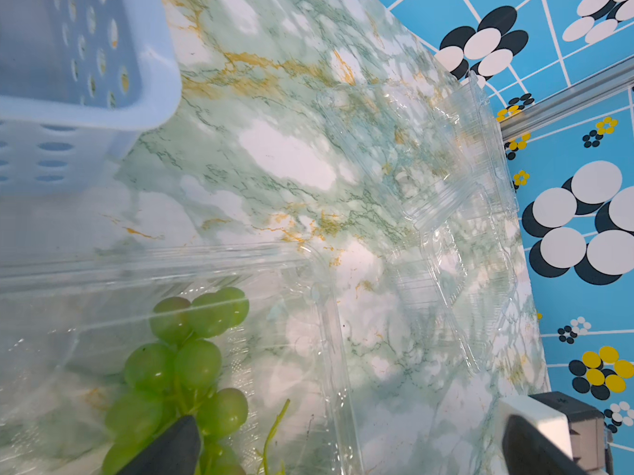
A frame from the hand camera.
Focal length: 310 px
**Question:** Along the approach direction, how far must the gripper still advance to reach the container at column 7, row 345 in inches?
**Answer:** 1.2 inches

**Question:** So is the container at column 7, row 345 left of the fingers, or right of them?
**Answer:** left

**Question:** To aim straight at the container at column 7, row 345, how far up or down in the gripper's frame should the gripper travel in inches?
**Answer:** up 0.2 inches

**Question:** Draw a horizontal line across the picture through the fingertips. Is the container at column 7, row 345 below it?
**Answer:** no

